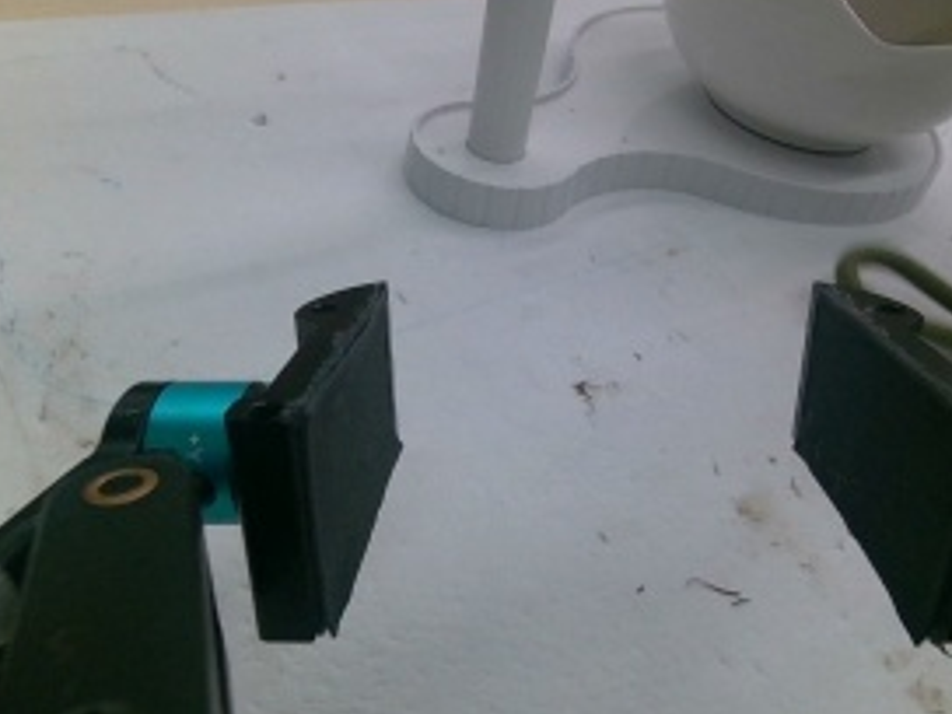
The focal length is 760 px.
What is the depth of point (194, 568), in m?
0.060
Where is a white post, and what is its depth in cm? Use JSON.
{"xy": [498, 134], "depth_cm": 24.9}
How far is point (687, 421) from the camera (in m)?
0.202
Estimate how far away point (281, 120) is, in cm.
27.3
